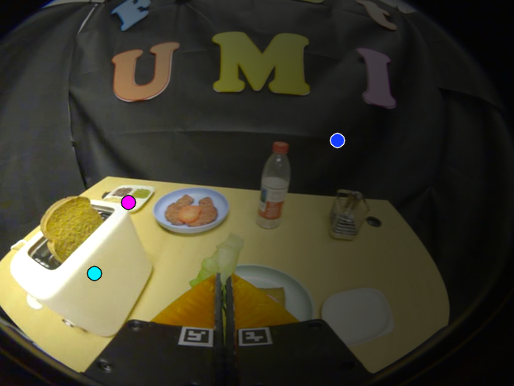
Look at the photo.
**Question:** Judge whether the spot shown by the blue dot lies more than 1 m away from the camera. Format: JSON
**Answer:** {"result": false}

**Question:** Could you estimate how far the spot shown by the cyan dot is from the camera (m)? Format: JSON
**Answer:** {"result_m": 0.144}

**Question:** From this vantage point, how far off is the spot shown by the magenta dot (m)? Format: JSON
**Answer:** {"result_m": 0.487}

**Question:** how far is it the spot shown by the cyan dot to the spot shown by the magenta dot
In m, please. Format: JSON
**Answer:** {"result_m": 0.401}

